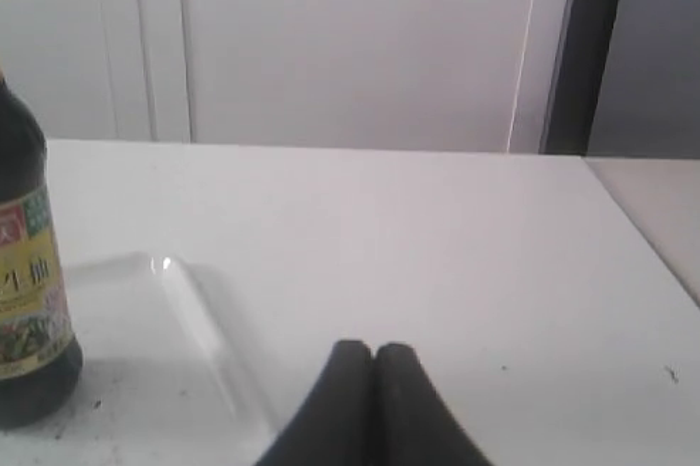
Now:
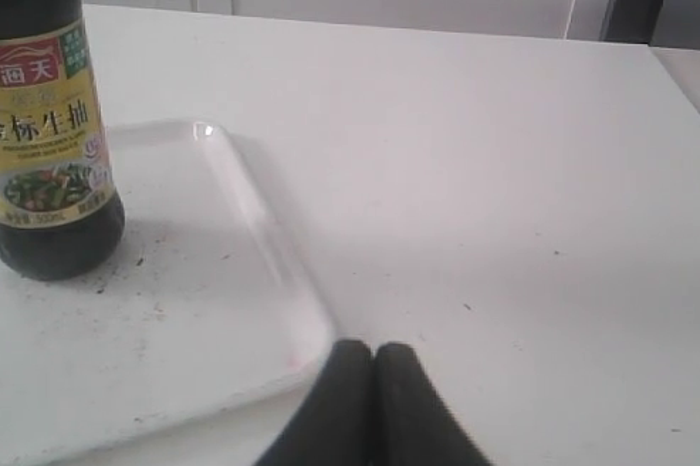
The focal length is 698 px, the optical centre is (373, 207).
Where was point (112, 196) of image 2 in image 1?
[71, 342]
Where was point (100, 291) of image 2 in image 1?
[57, 438]
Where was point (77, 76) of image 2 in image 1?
[38, 236]
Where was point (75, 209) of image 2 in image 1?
[34, 359]
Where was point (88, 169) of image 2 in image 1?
[47, 320]
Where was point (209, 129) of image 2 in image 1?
[166, 262]
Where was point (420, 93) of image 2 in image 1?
[370, 213]
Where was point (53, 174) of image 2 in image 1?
[13, 327]
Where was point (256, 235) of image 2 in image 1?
[212, 367]
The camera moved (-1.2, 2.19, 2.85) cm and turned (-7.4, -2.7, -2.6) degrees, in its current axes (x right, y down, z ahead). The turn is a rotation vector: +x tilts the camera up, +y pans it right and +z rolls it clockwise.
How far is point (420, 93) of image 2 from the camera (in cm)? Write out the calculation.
In image 1: (370, 213)
Lens distortion: small
Without the rotation = (370, 213) rotated by (7.4, 2.7, 2.6) degrees = (405, 123)
Shift in y = 123 - 93 = 30 px
Pixels from centre = 123 - 207 = -84 px
Depth = (focal length * move down - pixels from centre * move ahead) / shift = (698 * 2.19 - (-84) * 2.85) / 30 = (1528.62 - (-239.4)) / 30 = 1768.02 / 30 = 58.9 cm
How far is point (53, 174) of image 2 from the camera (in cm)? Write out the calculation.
In image 1: (13, 327)
Lens distortion: small
Without the rotation = (13, 327) rotated by (7.4, 2.7, 2.6) degrees = (55, 219)
Shift in y = 219 - 174 = 45 px
Pixels from centre = 219 - 207 = 12 px
Depth = (focal length * move down - pixels from centre * move ahead) / shift = (698 * 2.19 - 12 * 2.85) / 45 = (1528.62 - 34.2) / 45 = 1494.42 / 45 = 33.2 cm
